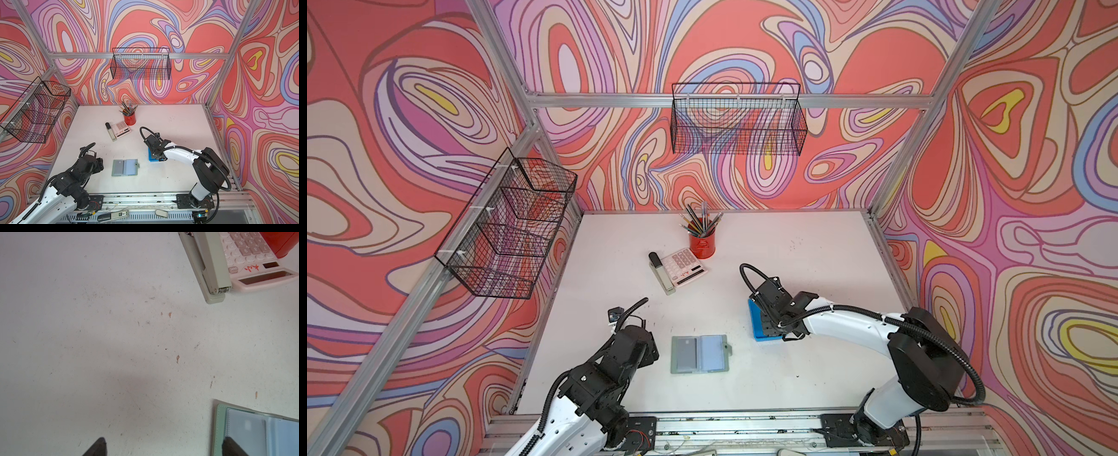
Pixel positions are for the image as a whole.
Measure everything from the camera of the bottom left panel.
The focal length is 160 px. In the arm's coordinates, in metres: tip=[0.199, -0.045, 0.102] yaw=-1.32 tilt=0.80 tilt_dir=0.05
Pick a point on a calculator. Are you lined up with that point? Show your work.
Calculator: pixel (251, 252)
Where the gripper would land if it went straight down: (146, 431)
Error right in the image: about 0.165 m
Error up in the image: about 0.258 m
Image right, in the arm's axes = (cos(yaw), sin(yaw)) = (cos(-1.32), sin(-1.32)) = (0.248, -0.969)
Image up, in the arm's axes = (-sin(yaw), cos(yaw)) = (0.969, 0.248)
Move = error right * image right + error up * image up = 0.165 * (0.248, -0.969) + 0.258 * (0.969, 0.248) = (0.291, -0.096) m
Goal = tip + move = (0.199, -0.045) + (0.291, -0.096) = (0.490, -0.141) m
Distance to move = sqrt(0.291^2 + (-0.096)^2) = 0.306 m
Lined up (within 0.02 m)? 0.306 >= 0.02, so no
